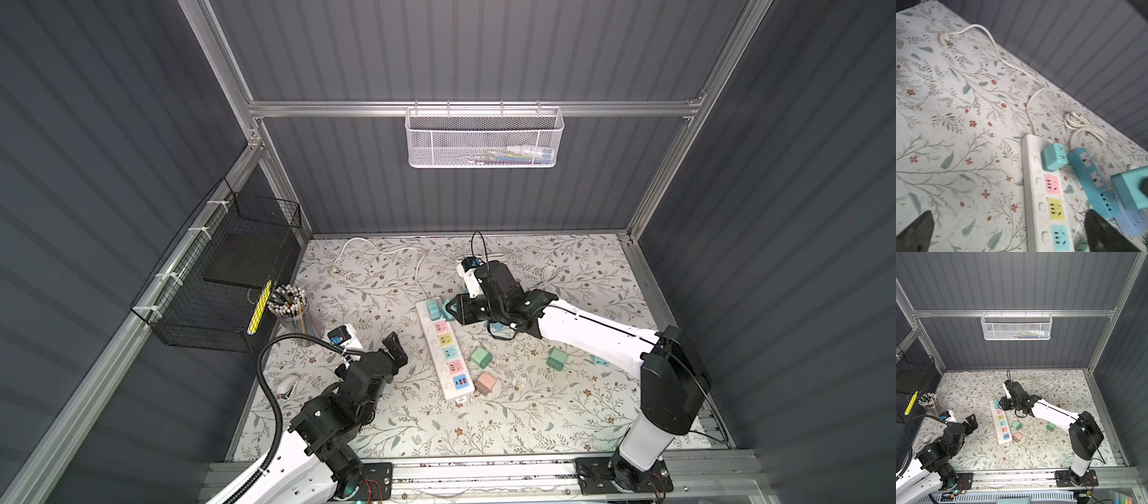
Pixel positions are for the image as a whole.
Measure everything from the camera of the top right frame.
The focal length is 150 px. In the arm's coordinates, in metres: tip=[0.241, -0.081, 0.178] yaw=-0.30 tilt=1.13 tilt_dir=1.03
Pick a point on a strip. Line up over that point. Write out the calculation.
Strip: pixel (1033, 175)
Where the gripper would land: (954, 235)
Gap right in the image ~ 0.125 m
Gap up in the image ~ 0.091 m
Image right, in the arm's axes = (cos(yaw), sin(yaw)) = (cos(-0.30), sin(-0.30)) = (0.955, -0.296)
Image up, in the arm's axes = (-sin(yaw), cos(yaw)) = (0.296, 0.955)
Move = gap right * image right + gap up * image up = 0.125 * (0.955, -0.296) + 0.091 * (0.296, 0.955) = (0.146, 0.050) m
Goal = tip + move = (0.241, -0.081) + (0.146, 0.050) = (0.387, -0.031) m
Distance to move = sqrt(0.146**2 + 0.050**2) = 0.154 m
Lined up already (within 0.02 m)? 0.154 >= 0.02, so no
